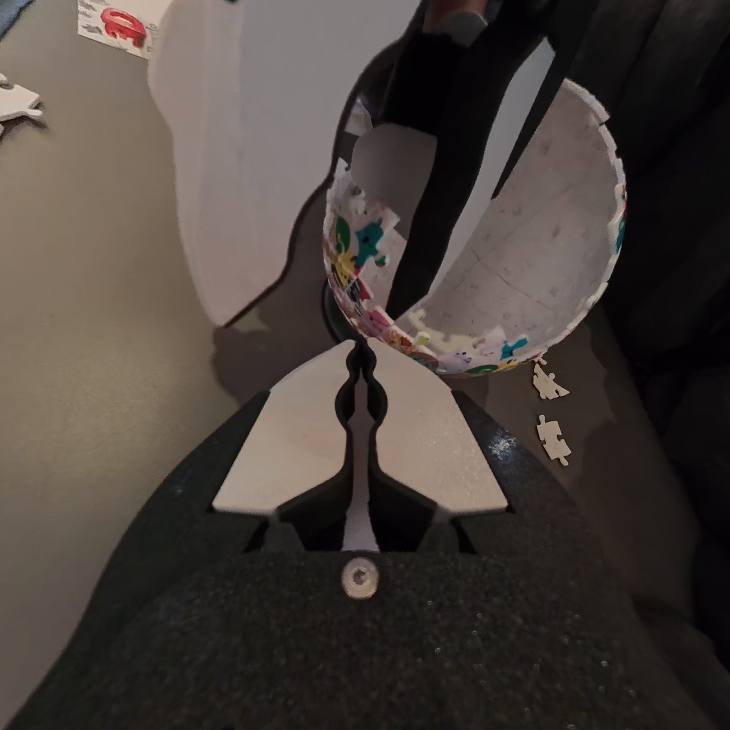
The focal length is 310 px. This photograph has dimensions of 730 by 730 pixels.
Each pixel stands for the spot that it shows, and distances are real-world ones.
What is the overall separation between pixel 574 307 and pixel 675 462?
335 mm

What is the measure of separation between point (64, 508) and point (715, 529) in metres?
0.467

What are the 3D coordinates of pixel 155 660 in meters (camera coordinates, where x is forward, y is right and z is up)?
(0.041, -0.028, -0.039)

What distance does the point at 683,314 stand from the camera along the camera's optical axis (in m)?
0.288

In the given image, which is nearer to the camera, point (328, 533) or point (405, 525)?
point (405, 525)

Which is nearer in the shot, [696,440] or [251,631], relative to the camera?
[251,631]

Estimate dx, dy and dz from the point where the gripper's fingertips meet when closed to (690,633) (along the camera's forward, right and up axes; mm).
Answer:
(41, 197, -171)

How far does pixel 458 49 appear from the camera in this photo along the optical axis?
8.9 cm

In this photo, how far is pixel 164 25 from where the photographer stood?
0.066 metres

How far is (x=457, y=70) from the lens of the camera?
3.32 inches

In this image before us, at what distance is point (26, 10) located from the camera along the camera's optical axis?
6.65 inches

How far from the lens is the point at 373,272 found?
0.118 meters

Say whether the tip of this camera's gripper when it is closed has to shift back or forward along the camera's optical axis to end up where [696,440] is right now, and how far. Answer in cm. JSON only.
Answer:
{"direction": "forward", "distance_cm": 15.2}

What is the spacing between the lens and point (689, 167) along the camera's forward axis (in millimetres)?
255

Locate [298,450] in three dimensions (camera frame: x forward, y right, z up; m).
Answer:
(0.076, -0.016, -0.021)

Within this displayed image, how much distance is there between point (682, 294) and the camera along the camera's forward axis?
283mm

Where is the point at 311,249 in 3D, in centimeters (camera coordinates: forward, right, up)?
(20.1, -3.5, 7.6)

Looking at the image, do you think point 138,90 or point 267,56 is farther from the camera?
point 138,90

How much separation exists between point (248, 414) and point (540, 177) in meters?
0.153

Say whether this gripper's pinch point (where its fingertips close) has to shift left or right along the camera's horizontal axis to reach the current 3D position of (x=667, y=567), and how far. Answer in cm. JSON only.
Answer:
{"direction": "right", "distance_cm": 24.6}

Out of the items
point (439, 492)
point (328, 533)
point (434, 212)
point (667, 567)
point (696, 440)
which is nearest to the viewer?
point (439, 492)

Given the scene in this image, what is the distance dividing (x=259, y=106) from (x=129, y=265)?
13.6 cm

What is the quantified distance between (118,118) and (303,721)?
0.259 meters

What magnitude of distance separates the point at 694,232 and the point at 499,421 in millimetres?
242

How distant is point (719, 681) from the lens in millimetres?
164

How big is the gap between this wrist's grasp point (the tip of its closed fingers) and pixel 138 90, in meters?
0.210

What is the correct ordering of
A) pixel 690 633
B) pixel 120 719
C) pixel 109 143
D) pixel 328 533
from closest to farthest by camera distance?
pixel 120 719 < pixel 328 533 < pixel 109 143 < pixel 690 633
